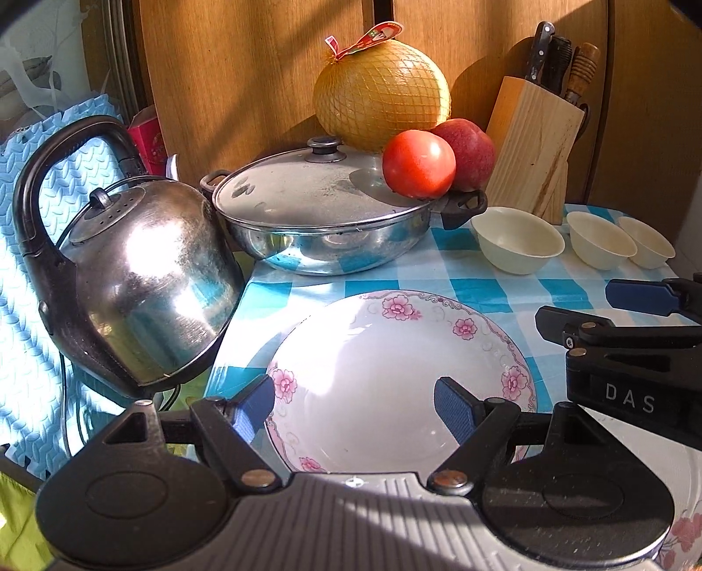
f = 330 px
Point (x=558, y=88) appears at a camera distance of 32.0 centimeters.
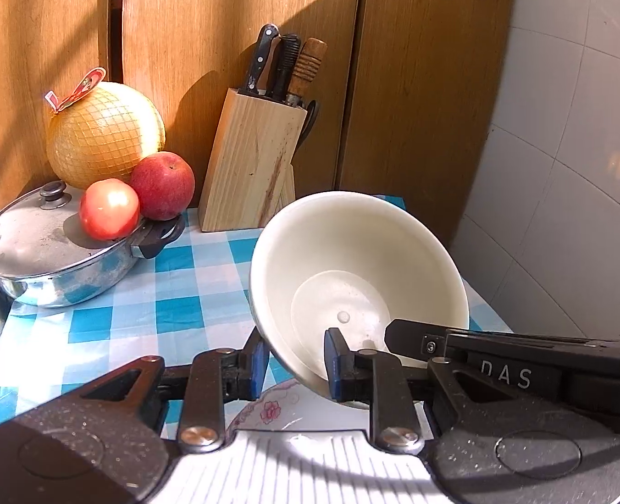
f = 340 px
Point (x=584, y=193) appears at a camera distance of 48.0 centimeters.
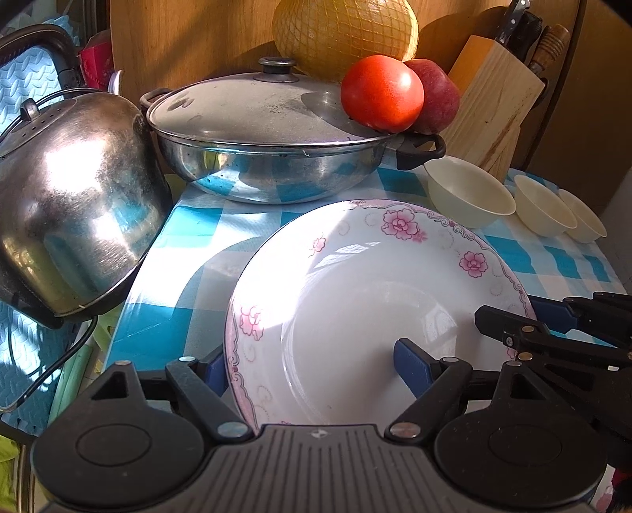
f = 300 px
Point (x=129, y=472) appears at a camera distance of 3.9 centimeters.
